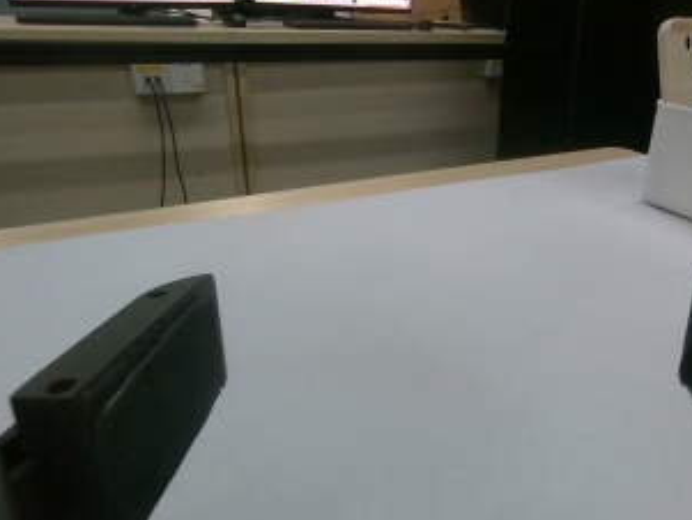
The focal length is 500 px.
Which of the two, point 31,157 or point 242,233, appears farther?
point 31,157

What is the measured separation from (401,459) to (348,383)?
51 mm

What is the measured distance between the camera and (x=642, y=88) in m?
1.207

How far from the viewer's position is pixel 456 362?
0.840 feet

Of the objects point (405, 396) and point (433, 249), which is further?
point (433, 249)

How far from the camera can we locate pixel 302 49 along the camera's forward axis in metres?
1.112

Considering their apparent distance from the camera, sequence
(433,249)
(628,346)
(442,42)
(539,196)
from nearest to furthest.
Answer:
(628,346) → (433,249) → (539,196) → (442,42)

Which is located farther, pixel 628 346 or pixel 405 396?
pixel 628 346

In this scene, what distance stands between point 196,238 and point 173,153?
1136 mm

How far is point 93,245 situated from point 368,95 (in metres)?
1.369

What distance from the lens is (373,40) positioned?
1167mm

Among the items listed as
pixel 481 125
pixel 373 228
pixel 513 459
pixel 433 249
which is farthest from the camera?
pixel 481 125

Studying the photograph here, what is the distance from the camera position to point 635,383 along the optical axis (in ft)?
0.779

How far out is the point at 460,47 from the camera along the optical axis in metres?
1.289

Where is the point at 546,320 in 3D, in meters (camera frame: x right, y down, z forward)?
(0.120, 0.037, 0.287)

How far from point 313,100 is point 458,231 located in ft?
4.110

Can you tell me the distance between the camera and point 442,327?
0.931ft

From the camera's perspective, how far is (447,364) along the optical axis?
255 millimetres

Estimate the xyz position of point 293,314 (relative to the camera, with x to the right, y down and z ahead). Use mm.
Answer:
(-30, 32, 297)

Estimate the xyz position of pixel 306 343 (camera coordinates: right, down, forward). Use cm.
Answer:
(-2.0, 4.5, 27.2)

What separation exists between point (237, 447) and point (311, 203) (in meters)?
0.325

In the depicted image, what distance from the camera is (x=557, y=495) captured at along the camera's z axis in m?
0.185

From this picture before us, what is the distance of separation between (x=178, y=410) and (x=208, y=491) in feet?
0.443
